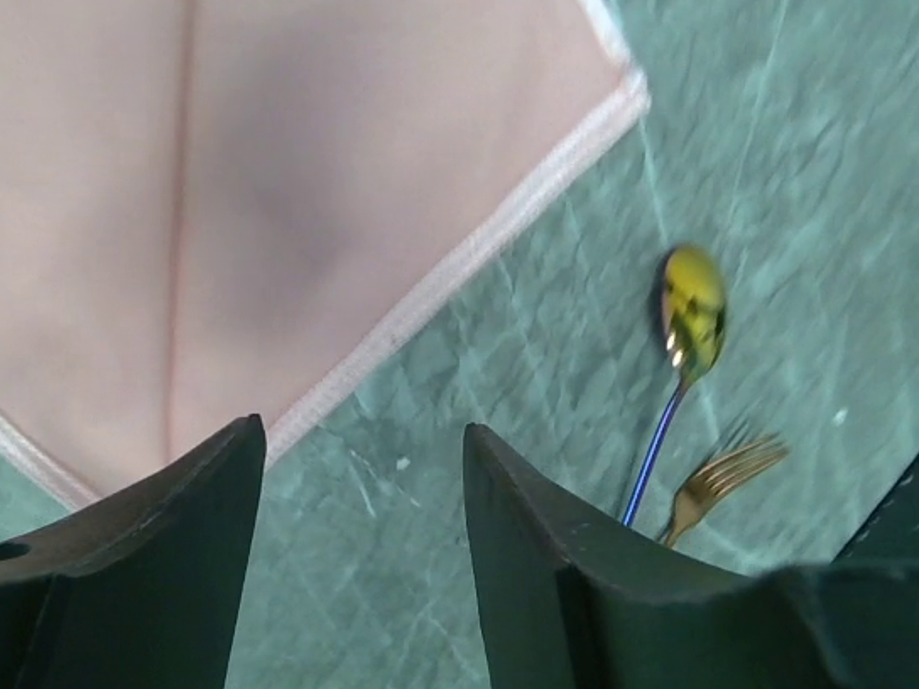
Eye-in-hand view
Compared with the fingertips, the pink napkin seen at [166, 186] sits off to the side by 0.062 metres to the left.
The Euclidean distance from the gripper fingertips to the spoon seen at [691, 291] is 0.184 metres.
